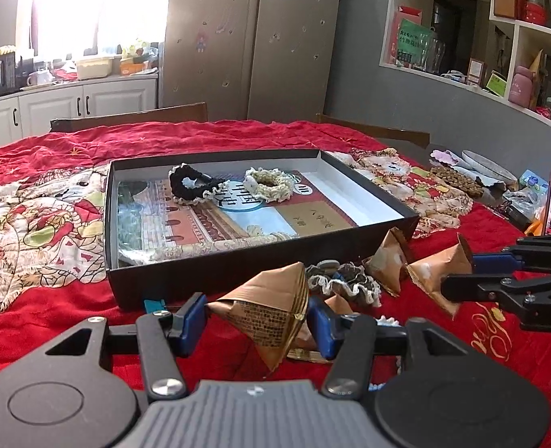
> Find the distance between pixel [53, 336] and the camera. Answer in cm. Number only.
16.3
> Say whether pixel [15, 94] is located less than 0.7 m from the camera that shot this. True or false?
False
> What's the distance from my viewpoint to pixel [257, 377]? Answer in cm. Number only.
17.6
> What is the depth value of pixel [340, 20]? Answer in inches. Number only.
56.6
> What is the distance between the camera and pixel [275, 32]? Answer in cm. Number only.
131.6
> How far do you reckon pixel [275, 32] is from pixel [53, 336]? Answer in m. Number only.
1.578
